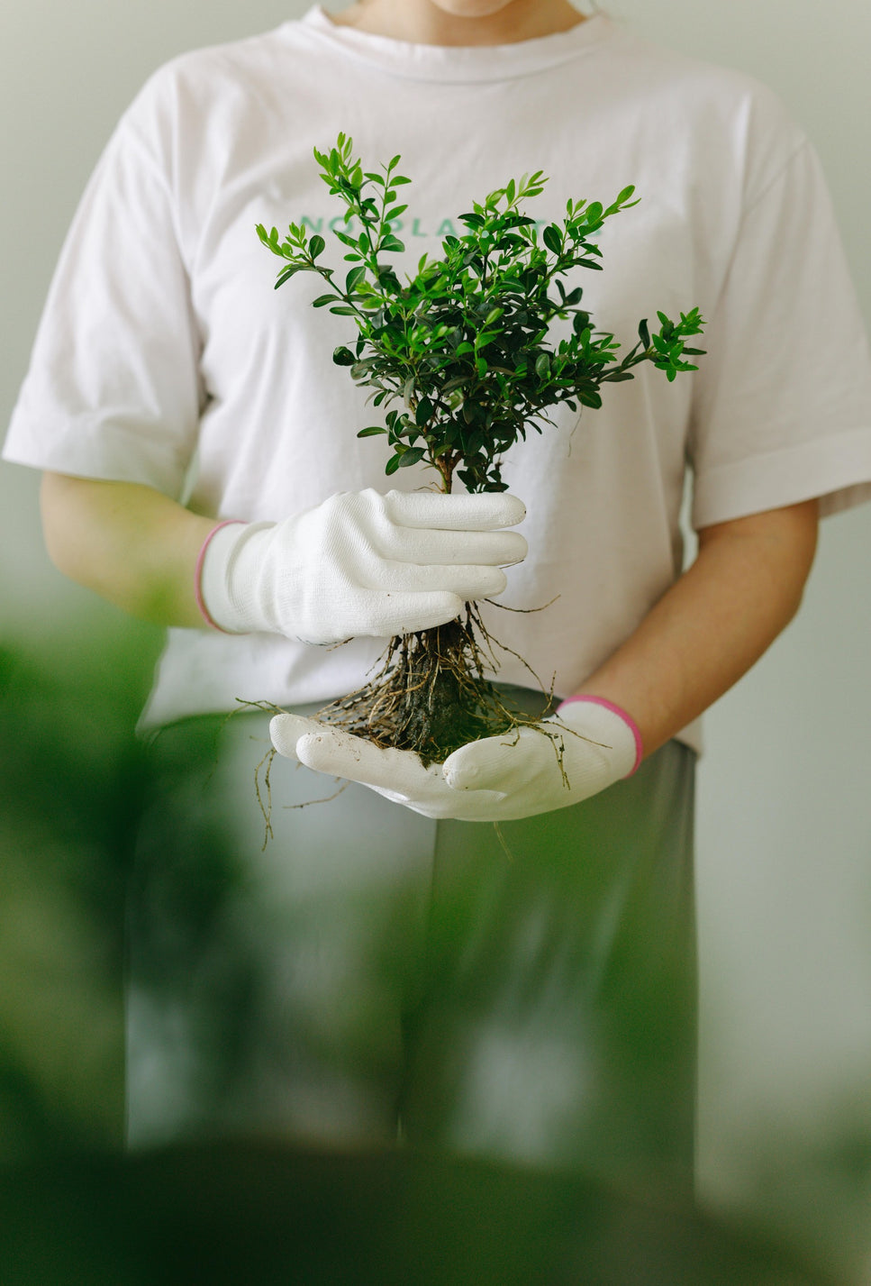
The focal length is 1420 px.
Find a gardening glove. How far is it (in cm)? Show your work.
Pixel: (481, 764)
Opposite edges: (280, 753), (639, 759)
Size in pixels = √((639 - 280)² + (759 - 753)²) = 359 px
Physical size ≈ 21.0 cm
Distance = focal length × physical size / size in pixels = 1420 × 21.0 / 359 = 83.1 cm
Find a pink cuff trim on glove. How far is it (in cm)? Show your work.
Pixel: (201, 574)
Opposite edges: (208, 626), (219, 523)
Size in pixels = √((219 - 208)² + (626 - 523)²) = 104 px
Physical size ≈ 6.6 cm
Distance = focal length × physical size / size in pixels = 1420 × 6.6 / 104 = 90.1 cm
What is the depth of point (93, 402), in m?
0.968
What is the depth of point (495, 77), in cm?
99.9
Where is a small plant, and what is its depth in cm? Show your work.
Pixel: (463, 391)
Opposite edges: (437, 756), (488, 196)
Size in pixels = √((488 - 437)² + (756 - 196)²) = 562 px
Physical size ≈ 29.9 cm
Distance = focal length × physical size / size in pixels = 1420 × 29.9 / 562 = 75.5 cm
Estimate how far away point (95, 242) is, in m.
0.991
